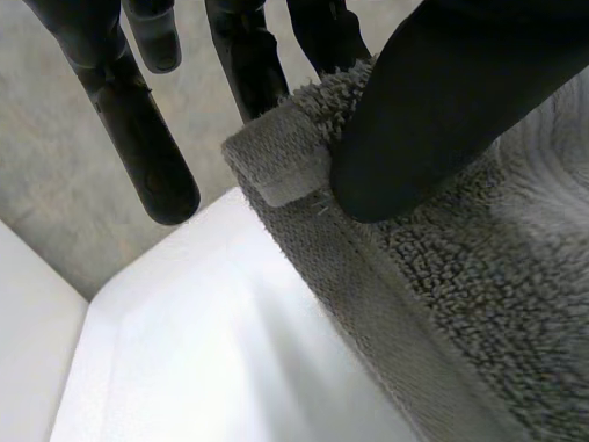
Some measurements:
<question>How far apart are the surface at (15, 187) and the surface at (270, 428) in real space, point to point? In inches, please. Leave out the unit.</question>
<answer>19.5</answer>
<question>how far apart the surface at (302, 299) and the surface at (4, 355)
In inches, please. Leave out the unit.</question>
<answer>11.4</answer>
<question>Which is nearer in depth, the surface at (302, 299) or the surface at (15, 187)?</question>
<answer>surface at (302, 299)</answer>
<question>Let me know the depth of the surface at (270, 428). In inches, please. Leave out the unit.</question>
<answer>10.2</answer>
